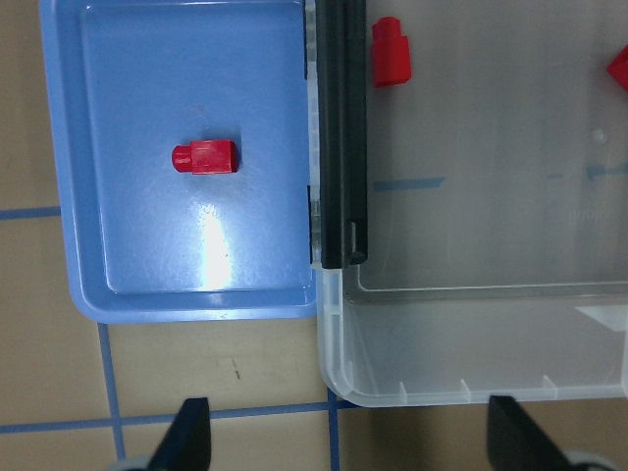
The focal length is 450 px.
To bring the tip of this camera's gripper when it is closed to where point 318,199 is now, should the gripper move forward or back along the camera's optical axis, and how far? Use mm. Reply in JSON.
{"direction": "forward", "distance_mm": 138}

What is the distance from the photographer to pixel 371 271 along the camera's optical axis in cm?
47.8

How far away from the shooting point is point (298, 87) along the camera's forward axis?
17.56 inches

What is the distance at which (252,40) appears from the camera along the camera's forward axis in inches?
17.22

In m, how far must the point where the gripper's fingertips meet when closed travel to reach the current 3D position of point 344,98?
0.19

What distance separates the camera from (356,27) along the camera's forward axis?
11.14 inches

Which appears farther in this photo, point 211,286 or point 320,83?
point 211,286

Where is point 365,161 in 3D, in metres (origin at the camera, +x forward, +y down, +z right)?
(0.298, -0.048, 0.031)

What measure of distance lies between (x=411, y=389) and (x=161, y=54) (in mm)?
376

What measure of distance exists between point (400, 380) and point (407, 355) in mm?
42

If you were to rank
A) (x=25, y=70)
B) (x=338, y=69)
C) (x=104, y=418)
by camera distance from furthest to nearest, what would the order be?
(x=104, y=418), (x=25, y=70), (x=338, y=69)

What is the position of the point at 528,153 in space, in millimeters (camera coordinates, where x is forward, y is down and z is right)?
(463, -83, 215)

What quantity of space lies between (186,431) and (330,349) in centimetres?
19.9

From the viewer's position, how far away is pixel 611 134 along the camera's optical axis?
46.3cm

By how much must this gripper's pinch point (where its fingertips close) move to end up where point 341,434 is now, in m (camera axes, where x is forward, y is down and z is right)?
(0.348, 0.165, 0.015)

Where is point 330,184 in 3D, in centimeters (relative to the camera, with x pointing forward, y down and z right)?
(29.0, -3.2, 0.8)

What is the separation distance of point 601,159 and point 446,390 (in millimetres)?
310

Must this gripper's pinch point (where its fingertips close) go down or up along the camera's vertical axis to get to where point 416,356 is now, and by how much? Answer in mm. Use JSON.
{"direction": "down", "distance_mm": 42}

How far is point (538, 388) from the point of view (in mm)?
326

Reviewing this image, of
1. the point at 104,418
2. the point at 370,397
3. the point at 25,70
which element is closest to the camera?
the point at 370,397

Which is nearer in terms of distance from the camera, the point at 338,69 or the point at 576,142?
the point at 338,69

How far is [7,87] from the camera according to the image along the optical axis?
1.439ft

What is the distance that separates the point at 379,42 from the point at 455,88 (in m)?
0.10

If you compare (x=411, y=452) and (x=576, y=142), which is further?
(x=411, y=452)

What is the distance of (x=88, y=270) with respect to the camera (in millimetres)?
451

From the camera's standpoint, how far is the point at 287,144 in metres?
0.46

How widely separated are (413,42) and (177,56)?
0.754ft
